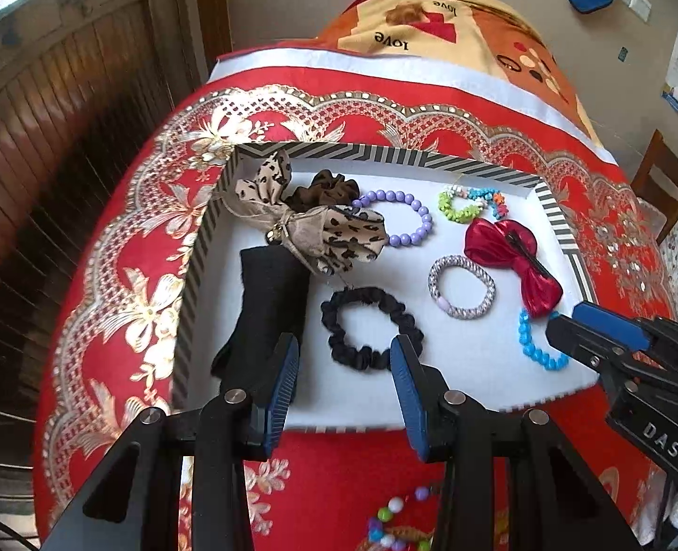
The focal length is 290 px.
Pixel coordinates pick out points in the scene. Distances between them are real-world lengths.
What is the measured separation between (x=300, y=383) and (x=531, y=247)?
0.751ft

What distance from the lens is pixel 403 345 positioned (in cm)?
10.8

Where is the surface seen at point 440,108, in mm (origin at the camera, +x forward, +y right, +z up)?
(297, 123, 204)

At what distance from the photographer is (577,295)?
208 millimetres

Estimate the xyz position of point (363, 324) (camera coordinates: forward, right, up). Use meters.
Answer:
(0.201, 0.017, -0.034)

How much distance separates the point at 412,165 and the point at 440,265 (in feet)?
0.343

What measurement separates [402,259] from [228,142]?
0.762ft

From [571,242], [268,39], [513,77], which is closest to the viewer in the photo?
[571,242]

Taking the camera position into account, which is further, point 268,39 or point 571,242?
point 268,39

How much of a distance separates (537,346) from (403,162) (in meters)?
0.206

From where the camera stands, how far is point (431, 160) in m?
0.254

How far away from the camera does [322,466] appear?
153 mm

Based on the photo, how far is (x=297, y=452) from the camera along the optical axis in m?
0.157

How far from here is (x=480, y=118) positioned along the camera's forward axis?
0.977ft

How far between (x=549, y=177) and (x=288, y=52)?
39.2 centimetres

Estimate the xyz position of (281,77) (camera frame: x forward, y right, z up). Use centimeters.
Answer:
(29.9, -7.2, 24.8)

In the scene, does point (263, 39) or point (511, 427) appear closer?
point (511, 427)

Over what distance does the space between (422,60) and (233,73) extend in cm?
25.8

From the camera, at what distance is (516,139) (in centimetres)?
30.3

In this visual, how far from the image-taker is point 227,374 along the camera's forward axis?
0.150m

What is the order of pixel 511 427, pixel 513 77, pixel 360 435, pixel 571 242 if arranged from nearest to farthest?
pixel 511 427 → pixel 360 435 → pixel 571 242 → pixel 513 77

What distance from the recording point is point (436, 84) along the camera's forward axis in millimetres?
302

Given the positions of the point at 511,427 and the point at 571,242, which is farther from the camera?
the point at 571,242
